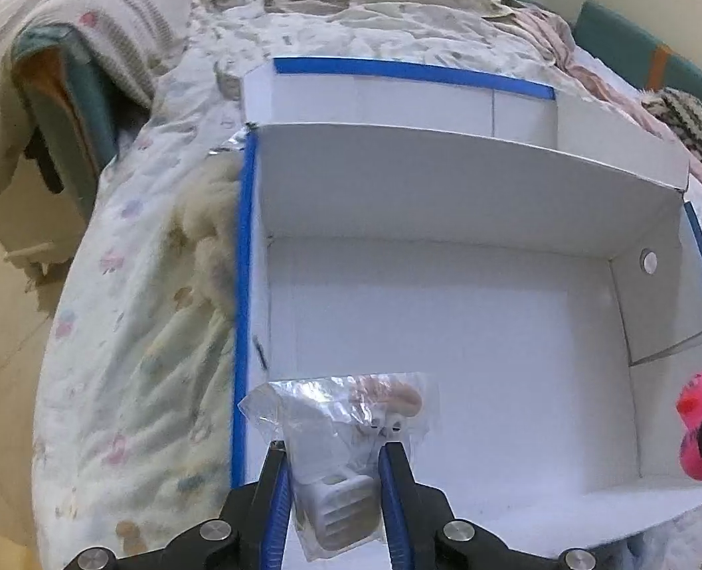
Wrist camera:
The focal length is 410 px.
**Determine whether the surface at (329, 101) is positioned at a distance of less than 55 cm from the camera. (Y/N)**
Y

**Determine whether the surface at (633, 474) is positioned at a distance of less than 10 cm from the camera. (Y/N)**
N

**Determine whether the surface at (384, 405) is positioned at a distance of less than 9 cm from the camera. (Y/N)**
N

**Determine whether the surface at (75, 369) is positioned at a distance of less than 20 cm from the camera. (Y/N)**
N

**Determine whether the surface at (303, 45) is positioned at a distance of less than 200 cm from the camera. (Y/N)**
Y

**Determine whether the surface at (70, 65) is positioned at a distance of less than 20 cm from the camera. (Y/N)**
N

